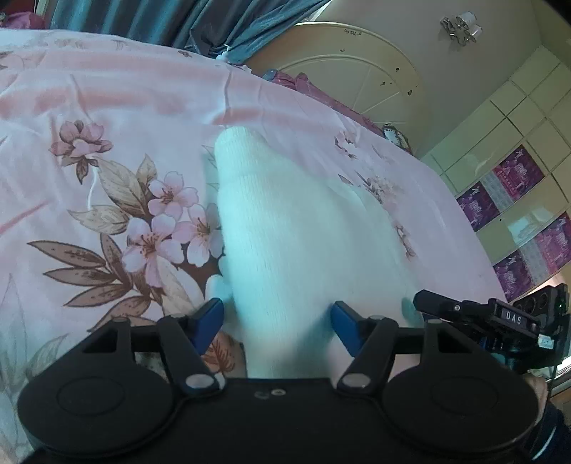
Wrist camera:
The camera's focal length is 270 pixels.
Q: Could you estimate how far the spot at pixel x=93, y=236 is from the camera?
A: The depth is 0.127 metres.
Q: Is the camera closer to the spot at pixel x=428, y=95 than to the spot at pixel x=492, y=318? (yes/no)
A: no
Q: nearer the camera? the spot at pixel x=267, y=295 or the spot at pixel x=506, y=259
A: That would be the spot at pixel x=267, y=295.
Q: Order the spot at pixel x=492, y=139 and the spot at pixel x=287, y=351 by distance to the camera: which is closest?
A: The spot at pixel x=287, y=351 is nearer the lens.
Q: Checking: how far is the spot at pixel x=93, y=236 from the spot at pixel x=506, y=259?
A: I get 2.768 metres.
Q: Find the distance between the spot at pixel x=428, y=95 and the spot at pixel x=267, y=295.
A: Straight line: 2.393 metres.
Q: The spot at pixel x=492, y=139 is how far from the spot at pixel x=492, y=318?
A: Just about 2.765 metres.
